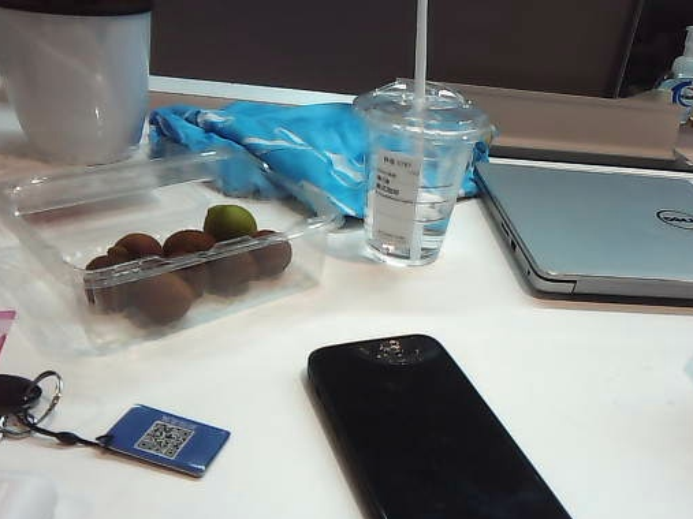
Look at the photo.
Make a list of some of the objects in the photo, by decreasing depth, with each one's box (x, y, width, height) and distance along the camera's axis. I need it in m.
blue plastic bag: [149, 101, 328, 116], 0.560 m
clear plastic cup: [354, 81, 137, 184], 0.411 m
brown round fruit: [163, 229, 53, 28], 0.394 m
brown round fruit: [113, 232, 50, 26], 0.382 m
brown round fruit: [250, 229, 43, 48], 0.375 m
brown round fruit: [107, 246, 31, 18], 0.371 m
brown round fruit: [208, 253, 50, 43], 0.358 m
brown round fruit: [131, 273, 64, 52], 0.336 m
brown round fruit: [85, 255, 43, 58], 0.317 m
blue QR code tag: [105, 404, 125, 73], 0.287 m

